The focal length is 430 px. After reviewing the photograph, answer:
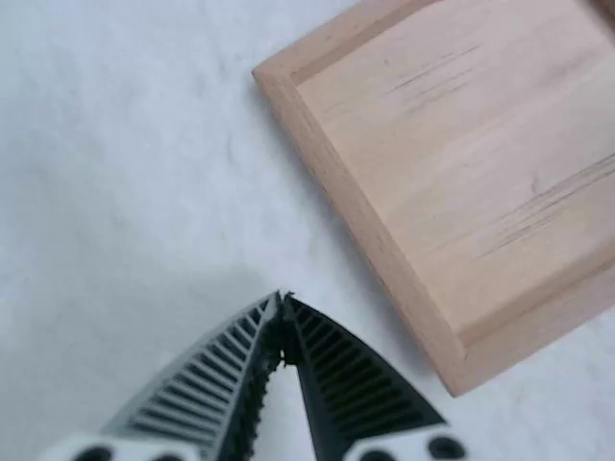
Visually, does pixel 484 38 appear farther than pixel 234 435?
Yes

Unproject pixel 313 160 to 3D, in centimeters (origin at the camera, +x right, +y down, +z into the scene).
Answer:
(0.2, -2.3, 14.5)

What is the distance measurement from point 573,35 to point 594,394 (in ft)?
0.381

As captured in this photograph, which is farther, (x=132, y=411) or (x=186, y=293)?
(x=186, y=293)

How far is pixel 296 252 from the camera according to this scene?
0.464 feet

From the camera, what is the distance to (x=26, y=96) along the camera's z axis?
0.510ft

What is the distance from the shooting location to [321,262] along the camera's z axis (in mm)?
141

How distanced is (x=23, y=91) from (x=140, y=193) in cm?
5.9

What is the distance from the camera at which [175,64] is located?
6.06 inches

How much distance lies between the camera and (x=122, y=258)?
0.144 m

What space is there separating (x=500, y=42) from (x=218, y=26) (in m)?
0.098

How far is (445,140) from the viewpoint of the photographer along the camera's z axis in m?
0.144

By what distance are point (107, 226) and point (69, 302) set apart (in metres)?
0.027

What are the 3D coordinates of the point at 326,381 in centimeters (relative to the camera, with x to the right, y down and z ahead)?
(0.4, 3.2, 9.3)

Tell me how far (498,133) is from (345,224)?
0.191 ft

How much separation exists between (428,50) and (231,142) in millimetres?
74

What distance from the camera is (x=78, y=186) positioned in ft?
0.489

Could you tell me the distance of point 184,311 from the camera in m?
0.140

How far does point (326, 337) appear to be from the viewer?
0.105 meters

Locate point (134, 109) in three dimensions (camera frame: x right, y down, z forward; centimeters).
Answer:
(-6.0, -4.2, 15.2)
